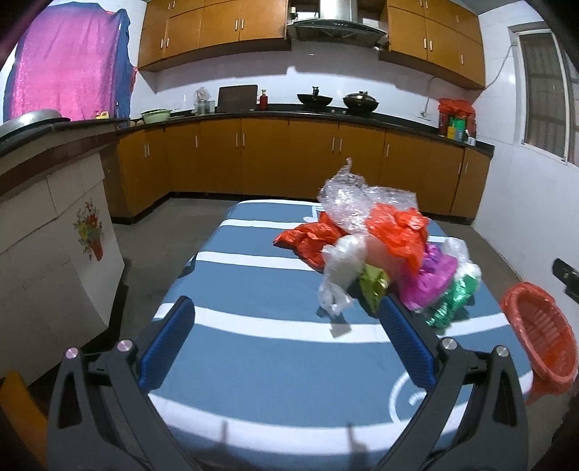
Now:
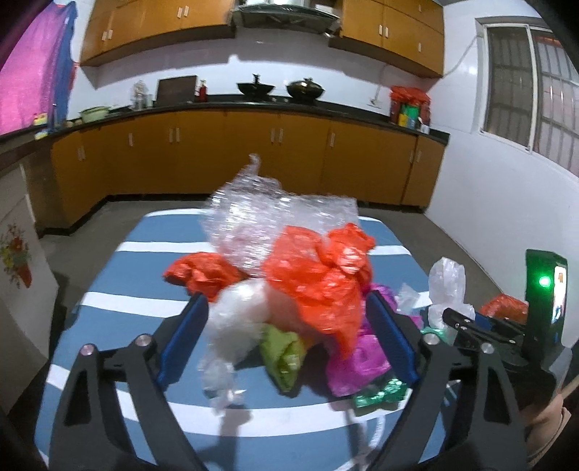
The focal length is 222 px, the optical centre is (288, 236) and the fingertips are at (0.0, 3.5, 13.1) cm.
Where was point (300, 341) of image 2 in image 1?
[386, 273]
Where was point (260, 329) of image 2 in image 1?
[361, 264]
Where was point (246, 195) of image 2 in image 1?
[344, 185]
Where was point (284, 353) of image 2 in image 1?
[378, 277]
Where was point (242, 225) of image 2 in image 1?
[345, 203]
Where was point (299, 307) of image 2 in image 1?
[388, 247]
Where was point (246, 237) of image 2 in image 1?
[348, 211]
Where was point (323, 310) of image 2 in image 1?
[402, 248]
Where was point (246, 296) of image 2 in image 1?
[354, 242]
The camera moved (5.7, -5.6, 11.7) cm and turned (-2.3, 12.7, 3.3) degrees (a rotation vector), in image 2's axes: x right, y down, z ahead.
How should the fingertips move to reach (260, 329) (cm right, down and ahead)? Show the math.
Same point in image 1: (361, 264)
Lens distortion: small
Corrected for the turn = (361, 264) rotated by (2.3, -12.7, -3.3) degrees = (310, 251)
Shift in y = 251 − 329 = -78 px
Pixels from centre = 251 − 236 = 15 px
Depth = (focal length × move down − pixels from centre × move ahead) / shift = (222 × (-5.6) − 15 × 11.7) / (-78) = (-1243.2 − 175.5) / (-78) = -1418.7 / (-78) = 18.2 cm
Right of the camera ≈ -2.5 cm
Down from the camera ≈ 8.1 cm
From the fingertips = (right, down, depth) − fingertips = (-2.5, 8.1, 18.2) − (0.0, 3.5, 13.1) = (-2.5, 4.6, 5.1) cm
If I closed now, would that point be between the fingertips? no
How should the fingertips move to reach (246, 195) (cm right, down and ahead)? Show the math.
Same point in image 1: (344, 185)
Lens distortion: too large to triangulate
Depth by eye ≈ 24.4 cm
Right of the camera ≈ -4.8 cm
Down from the camera ≈ -4.7 cm
From the fingertips = (right, down, depth) − fingertips = (-4.8, -4.7, 24.4) − (0.0, 3.5, 13.1) = (-4.8, -8.2, 11.3) cm
If I closed now, would that point be between the fingertips? no
